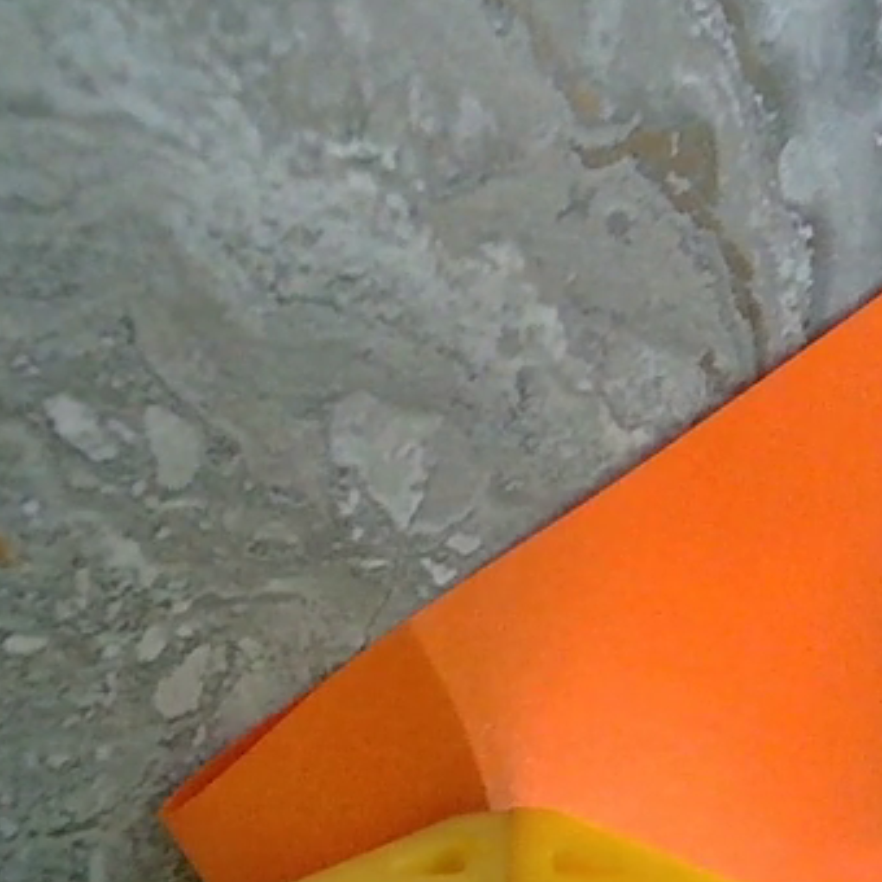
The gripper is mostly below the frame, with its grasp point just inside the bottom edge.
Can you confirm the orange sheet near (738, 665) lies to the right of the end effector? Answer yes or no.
yes
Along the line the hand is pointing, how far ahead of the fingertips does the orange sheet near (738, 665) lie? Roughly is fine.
Roughly 2 centimetres ahead of the tips.
